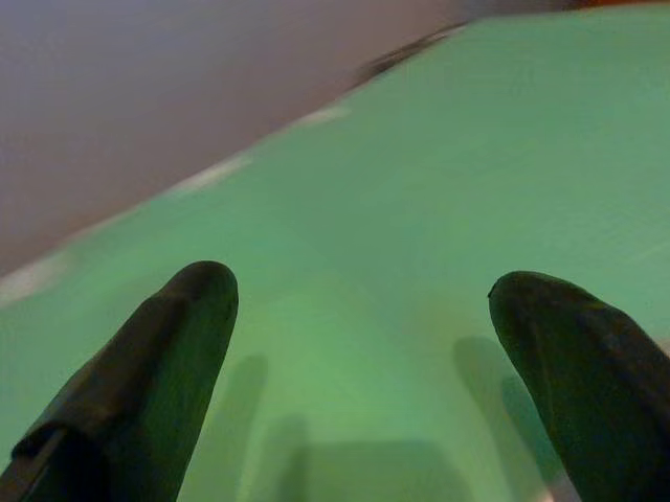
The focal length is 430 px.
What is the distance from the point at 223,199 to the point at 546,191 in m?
0.21

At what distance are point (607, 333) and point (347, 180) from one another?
0.22 m

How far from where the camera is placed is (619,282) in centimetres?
14.7

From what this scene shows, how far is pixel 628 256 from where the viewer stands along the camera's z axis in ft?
0.51

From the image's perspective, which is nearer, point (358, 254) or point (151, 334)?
point (151, 334)

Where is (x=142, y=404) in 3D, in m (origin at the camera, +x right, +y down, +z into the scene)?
(-0.027, 0.021, 0.059)

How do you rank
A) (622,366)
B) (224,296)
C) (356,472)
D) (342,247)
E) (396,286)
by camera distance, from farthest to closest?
(342,247)
(396,286)
(356,472)
(224,296)
(622,366)

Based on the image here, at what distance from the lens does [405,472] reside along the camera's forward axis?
117mm

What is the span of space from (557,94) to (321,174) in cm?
16.6

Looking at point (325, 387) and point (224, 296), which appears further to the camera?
point (325, 387)

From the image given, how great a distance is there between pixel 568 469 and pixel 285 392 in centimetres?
9.7

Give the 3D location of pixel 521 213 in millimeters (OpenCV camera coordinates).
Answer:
(83, -18, 193)

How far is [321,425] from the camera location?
13.8 centimetres

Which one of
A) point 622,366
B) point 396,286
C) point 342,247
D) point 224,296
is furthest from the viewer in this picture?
point 342,247

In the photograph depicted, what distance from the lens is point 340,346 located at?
16.1cm

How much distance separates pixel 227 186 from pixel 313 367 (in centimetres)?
20.5

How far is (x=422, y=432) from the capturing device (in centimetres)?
12.4

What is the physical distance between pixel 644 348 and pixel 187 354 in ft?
0.24

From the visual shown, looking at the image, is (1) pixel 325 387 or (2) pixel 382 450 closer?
(2) pixel 382 450

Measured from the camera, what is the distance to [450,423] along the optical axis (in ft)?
0.41

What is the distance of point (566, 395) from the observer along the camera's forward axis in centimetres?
7.4

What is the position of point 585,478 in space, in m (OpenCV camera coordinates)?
(0.042, 0.038, 0.071)

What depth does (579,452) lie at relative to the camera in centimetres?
7.2
